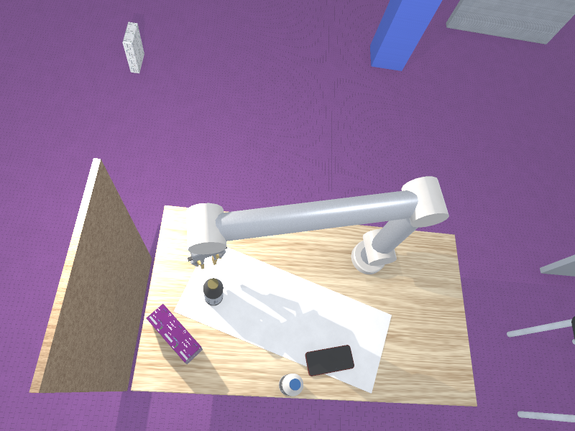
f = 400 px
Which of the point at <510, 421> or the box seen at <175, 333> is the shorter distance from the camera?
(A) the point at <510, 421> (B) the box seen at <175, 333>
B
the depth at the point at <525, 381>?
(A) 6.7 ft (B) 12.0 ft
A
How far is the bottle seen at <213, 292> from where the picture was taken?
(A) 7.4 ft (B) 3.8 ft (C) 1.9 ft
B
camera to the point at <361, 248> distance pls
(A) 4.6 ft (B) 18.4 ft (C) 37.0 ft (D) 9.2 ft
A
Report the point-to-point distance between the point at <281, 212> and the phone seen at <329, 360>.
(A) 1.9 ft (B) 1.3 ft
A
